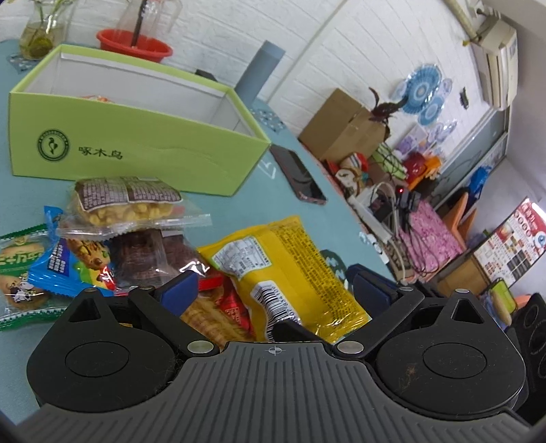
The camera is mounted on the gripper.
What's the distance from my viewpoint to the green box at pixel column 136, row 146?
208 millimetres or so.
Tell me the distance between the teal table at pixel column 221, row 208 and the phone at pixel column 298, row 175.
Just about 218 millimetres.
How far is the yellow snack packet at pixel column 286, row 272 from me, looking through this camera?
It's 171 millimetres away.
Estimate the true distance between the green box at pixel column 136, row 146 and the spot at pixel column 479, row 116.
Roughly 2331 millimetres.
